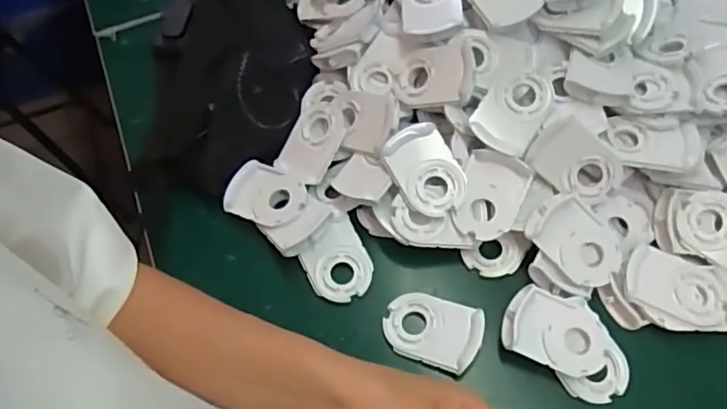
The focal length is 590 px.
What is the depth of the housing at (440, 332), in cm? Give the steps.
Edges: (387, 308), (482, 341)
Real size ≈ 8.7 cm
Size in pixels = √((482 - 387)² + (341 - 308)²) = 101 px
Distance from the camera = focal length × real size / size in pixels = 590 × 8.7 / 101 = 50.8 cm
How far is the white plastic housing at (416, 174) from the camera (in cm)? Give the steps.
Edges: (395, 133), (445, 214)
Real size ≈ 8.7 cm
Size in pixels = √((445 - 395)² + (214 - 133)²) = 95 px
Distance from the camera = focal length × real size / size in pixels = 590 × 8.7 / 95 = 54.0 cm
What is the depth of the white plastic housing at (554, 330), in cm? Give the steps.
Edges: (504, 315), (605, 346)
Real size ≈ 8.9 cm
Size in pixels = √((605 - 504)² + (346 - 315)²) = 106 px
Distance from the camera = focal length × real size / size in pixels = 590 × 8.9 / 106 = 49.5 cm
